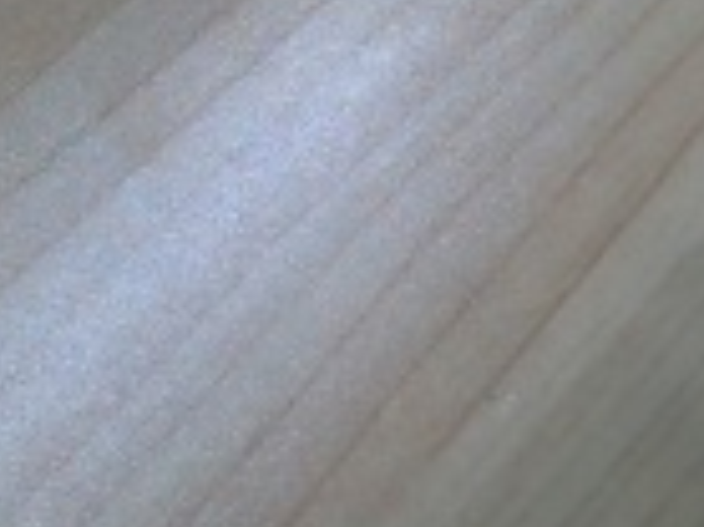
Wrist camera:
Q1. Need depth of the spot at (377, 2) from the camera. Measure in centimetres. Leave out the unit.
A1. 12.1

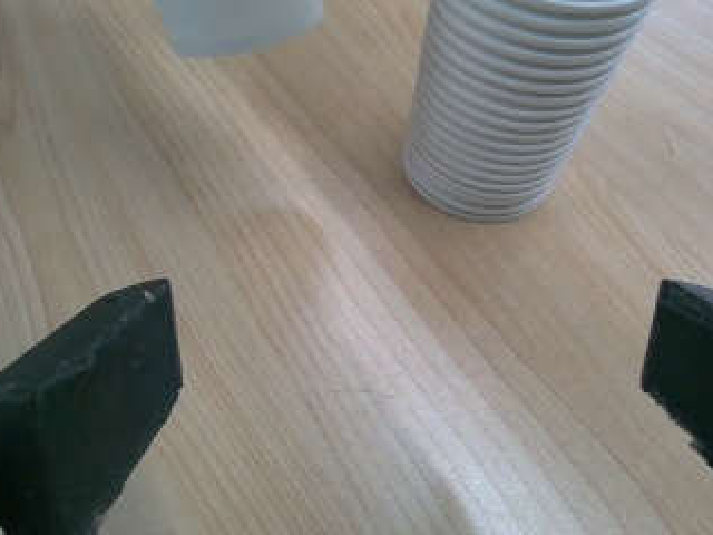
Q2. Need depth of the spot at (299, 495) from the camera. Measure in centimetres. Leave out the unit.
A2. 15.2

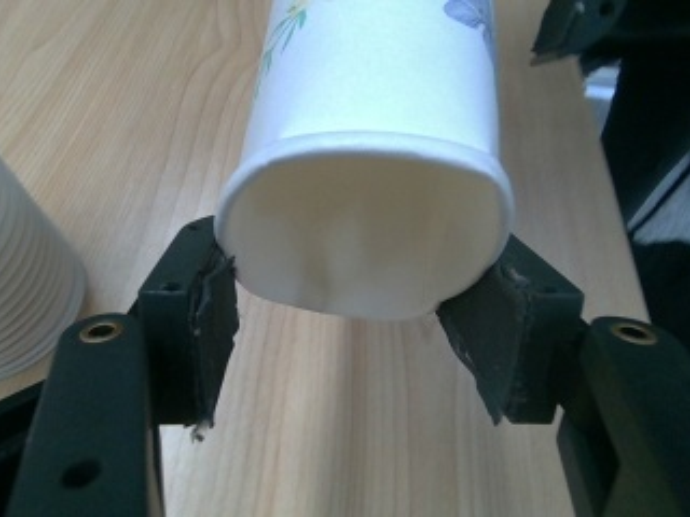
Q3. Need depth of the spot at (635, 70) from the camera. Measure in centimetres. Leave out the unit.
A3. 32.3

